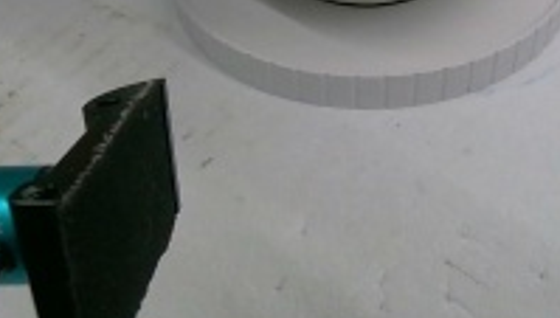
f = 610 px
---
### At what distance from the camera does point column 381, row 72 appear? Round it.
Seen from the camera, point column 381, row 72 lies at a depth of 20 centimeters.

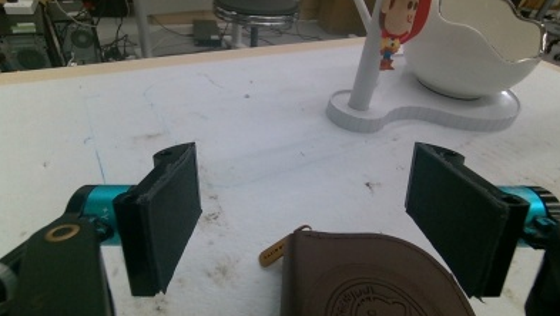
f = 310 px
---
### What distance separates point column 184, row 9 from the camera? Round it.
The depth at point column 184, row 9 is 163 centimeters.

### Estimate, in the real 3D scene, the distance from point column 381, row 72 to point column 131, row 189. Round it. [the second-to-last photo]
distance from point column 381, row 72 to point column 131, row 189 is roughly 13 centimeters

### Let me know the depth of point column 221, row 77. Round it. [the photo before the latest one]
The range from the camera to point column 221, row 77 is 23 centimeters.

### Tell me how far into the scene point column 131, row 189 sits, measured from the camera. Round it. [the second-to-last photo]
Relative to the camera, point column 131, row 189 sits at a depth of 10 centimeters.

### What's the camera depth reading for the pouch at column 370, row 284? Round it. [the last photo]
The z-distance from the camera to the pouch at column 370, row 284 is 14 centimeters.

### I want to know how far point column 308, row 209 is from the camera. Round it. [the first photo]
Looking through the camera, point column 308, row 209 is about 19 centimeters away.

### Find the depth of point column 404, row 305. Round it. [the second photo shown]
The picture puts point column 404, row 305 at a depth of 13 centimeters.

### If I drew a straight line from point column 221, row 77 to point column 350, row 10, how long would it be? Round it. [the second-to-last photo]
From point column 221, row 77 to point column 350, row 10 it is 5 centimeters.

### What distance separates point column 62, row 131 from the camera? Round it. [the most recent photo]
Point column 62, row 131 lies at roughly 24 centimeters from the camera.

